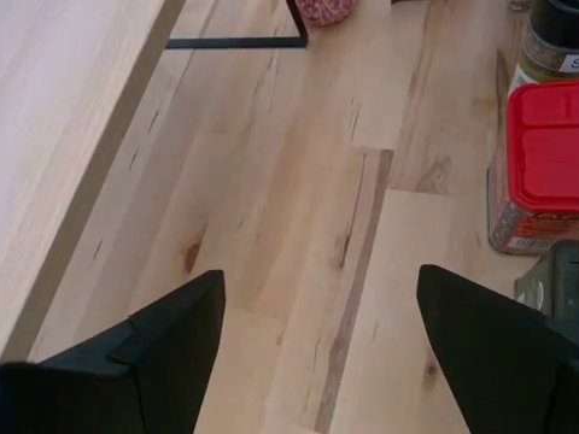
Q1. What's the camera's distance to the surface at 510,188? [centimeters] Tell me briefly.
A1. The scene depth at the surface at 510,188 is 17.6 centimetres.

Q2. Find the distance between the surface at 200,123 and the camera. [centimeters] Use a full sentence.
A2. The z-distance from the camera to the surface at 200,123 is 35.5 centimetres.

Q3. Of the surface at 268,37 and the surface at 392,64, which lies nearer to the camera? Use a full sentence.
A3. In the comparison between the surface at 268,37 and the surface at 392,64, the closer to the camera is the surface at 392,64.

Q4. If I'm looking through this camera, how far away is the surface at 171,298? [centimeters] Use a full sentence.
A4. Seen from the camera, the surface at 171,298 lies at a depth of 8.5 centimetres.

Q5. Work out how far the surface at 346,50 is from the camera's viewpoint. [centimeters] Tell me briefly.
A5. The surface at 346,50 is at a depth of 33.3 centimetres.

